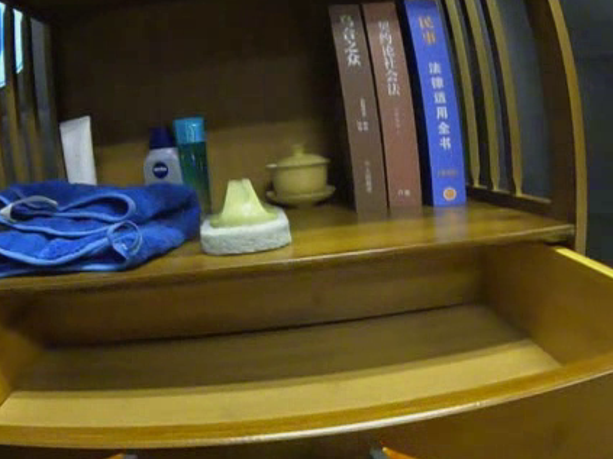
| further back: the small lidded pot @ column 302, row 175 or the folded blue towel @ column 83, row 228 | small lidded pot |
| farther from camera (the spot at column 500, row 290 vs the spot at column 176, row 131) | spot at column 176, row 131 |
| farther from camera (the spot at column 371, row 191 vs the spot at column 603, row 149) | spot at column 603, row 149 |
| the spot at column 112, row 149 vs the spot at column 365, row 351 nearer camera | spot at column 365, row 351 |
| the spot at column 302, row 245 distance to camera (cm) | 37.9 |
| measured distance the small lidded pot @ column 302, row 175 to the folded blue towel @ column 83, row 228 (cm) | 28.7 |
